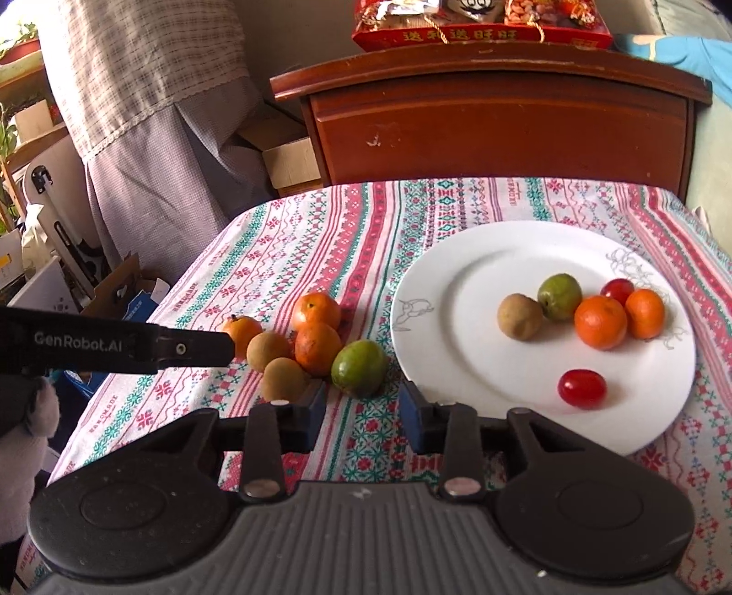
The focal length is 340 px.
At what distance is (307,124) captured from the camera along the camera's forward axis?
34.5 cm

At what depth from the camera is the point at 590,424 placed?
131 mm

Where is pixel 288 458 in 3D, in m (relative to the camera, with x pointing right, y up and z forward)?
(-0.038, -0.080, 0.165)

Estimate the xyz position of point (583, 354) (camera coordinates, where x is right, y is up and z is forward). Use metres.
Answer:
(0.128, -0.027, 0.166)

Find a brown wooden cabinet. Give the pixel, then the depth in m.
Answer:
(498, 133), 0.291 m

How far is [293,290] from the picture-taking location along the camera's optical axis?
0.910 ft

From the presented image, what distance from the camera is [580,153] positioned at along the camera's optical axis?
0.275 m

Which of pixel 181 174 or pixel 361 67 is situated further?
pixel 181 174

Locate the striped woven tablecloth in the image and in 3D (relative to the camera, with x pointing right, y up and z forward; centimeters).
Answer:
(320,219), at (-4.4, 9.5, 35.7)

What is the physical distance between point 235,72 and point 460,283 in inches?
21.89

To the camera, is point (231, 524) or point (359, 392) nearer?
point (231, 524)

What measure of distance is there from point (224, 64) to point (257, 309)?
0.481 metres

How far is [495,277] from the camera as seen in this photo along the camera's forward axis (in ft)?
0.753

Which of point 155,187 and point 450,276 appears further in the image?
point 155,187

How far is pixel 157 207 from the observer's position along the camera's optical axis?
483 millimetres

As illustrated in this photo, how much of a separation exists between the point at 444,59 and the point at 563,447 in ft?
1.037

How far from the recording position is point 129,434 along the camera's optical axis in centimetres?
19.1

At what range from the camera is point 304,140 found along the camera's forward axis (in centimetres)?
47.8

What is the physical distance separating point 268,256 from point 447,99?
0.240m

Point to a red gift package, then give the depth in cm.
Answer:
[481,32], 35.7 cm

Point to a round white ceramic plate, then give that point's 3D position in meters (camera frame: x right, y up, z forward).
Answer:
(457, 366), at (0.052, -0.031, 0.178)
